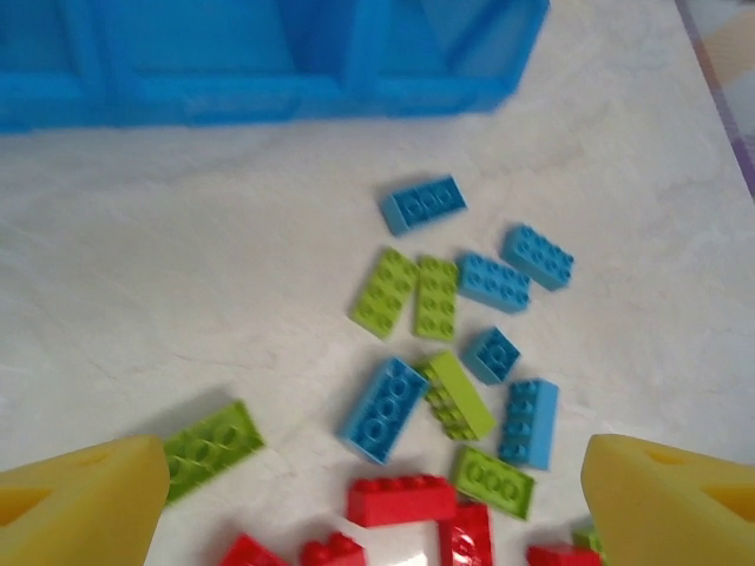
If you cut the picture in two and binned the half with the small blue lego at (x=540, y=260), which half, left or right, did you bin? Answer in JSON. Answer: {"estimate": "right"}
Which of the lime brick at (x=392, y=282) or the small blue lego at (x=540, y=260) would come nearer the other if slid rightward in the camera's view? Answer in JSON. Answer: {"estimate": "the lime brick"}
